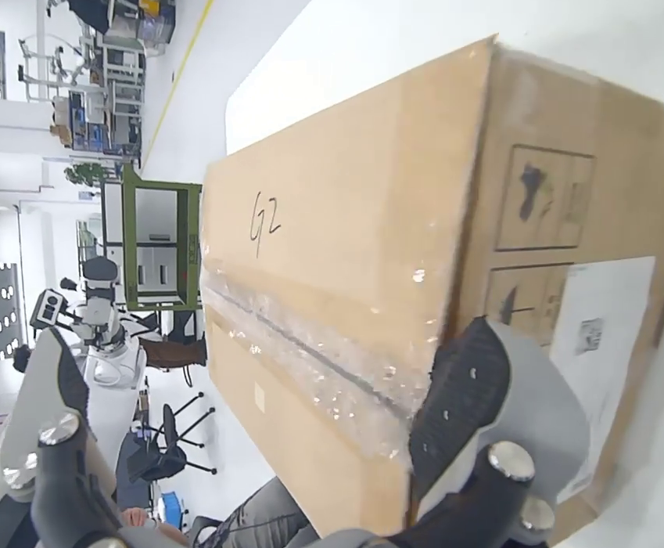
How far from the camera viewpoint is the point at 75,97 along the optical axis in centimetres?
466.5

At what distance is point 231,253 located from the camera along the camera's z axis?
312 mm

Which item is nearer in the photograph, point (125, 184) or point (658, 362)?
point (658, 362)

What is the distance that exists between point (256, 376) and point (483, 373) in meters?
0.223

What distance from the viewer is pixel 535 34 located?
27.3cm

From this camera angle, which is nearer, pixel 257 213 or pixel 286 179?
pixel 286 179

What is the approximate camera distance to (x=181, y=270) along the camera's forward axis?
193.6 centimetres

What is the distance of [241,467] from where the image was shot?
254.1 centimetres

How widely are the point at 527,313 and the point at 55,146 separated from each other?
6.500 metres

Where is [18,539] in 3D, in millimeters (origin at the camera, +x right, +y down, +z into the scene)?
(-62, 53, 58)

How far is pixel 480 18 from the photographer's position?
30.8cm

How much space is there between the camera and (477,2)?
12.18 inches

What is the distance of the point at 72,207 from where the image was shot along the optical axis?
5.440 m

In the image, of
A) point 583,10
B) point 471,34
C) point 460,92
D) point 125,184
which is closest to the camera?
point 460,92

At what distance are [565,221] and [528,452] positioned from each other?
0.101m

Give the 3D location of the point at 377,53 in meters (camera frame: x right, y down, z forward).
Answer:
(0.046, -0.229, 0.413)

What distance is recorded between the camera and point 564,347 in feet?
0.541

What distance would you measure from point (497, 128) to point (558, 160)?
1.25 inches

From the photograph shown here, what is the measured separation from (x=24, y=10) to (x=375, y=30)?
7.225 metres

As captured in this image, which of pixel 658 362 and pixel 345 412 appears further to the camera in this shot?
pixel 658 362

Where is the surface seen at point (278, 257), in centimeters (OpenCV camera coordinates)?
(-3.4, -1.0, 23.7)

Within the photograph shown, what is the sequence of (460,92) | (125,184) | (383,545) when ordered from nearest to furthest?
(383,545) → (460,92) → (125,184)

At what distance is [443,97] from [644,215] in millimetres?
114
